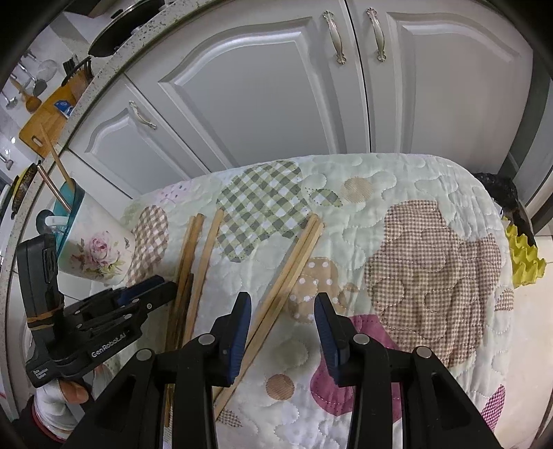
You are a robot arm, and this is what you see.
The camera is separated from the spot at (288, 203) by 194 mm.
The distance from the spot at (296, 222) to the spot at (226, 221) is 74 mm.
Weighing the spot at (320, 424) against the spot at (332, 340) for camera distance, the nearer is the spot at (332, 340).
The z-distance from the camera to the spot at (272, 204) is 200 mm.
Along the camera's viewing axis, the spot at (438, 113) is 292 mm out.
